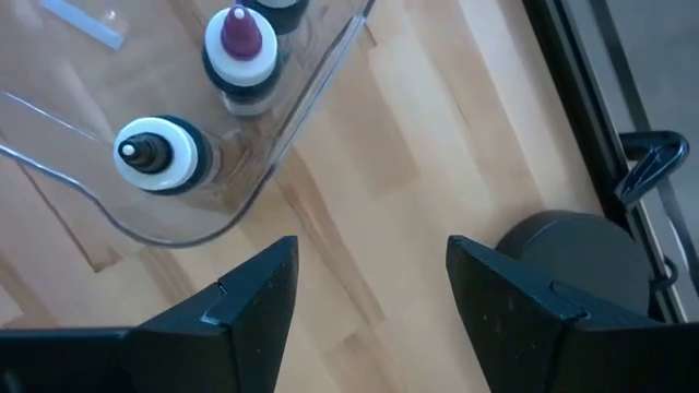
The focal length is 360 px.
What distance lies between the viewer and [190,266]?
23.0 cm

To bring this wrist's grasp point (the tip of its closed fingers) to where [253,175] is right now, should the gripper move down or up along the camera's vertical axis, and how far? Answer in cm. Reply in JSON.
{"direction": "up", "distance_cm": 3.2}

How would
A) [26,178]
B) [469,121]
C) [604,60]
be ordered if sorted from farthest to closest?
[604,60] → [469,121] → [26,178]

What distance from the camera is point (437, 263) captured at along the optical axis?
0.905ft

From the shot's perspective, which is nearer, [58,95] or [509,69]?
[58,95]

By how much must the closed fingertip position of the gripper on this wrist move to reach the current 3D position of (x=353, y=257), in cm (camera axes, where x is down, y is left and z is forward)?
(2.6, 0.7, 14.9)

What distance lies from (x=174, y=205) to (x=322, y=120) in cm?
11.2

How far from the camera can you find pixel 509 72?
0.280 meters

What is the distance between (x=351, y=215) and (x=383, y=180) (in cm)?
3.5

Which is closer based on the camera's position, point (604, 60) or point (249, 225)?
point (249, 225)

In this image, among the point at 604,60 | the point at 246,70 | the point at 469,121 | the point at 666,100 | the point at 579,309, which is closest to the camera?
the point at 579,309

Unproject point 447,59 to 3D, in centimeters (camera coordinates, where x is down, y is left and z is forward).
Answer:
(-10.2, -7.5, 26.5)

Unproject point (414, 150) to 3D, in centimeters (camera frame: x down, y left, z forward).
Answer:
(-3.4, -4.9, 26.4)

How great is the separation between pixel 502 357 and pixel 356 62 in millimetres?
216

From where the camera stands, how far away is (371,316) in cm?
26.5

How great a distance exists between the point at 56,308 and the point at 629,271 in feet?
1.370

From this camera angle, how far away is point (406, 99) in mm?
260

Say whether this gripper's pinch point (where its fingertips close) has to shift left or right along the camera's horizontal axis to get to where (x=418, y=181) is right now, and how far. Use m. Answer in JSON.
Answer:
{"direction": "right", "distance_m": 0.043}

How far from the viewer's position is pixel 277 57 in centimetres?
14.9

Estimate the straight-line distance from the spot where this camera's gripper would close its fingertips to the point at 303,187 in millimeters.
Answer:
144

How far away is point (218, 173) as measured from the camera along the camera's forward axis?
9.08 inches

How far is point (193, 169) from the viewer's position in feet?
0.472

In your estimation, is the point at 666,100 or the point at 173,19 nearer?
the point at 173,19

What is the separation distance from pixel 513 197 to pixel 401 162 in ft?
0.339

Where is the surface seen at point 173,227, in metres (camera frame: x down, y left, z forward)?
(0.021, 0.112, 0.226)

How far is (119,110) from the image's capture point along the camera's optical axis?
0.213 meters
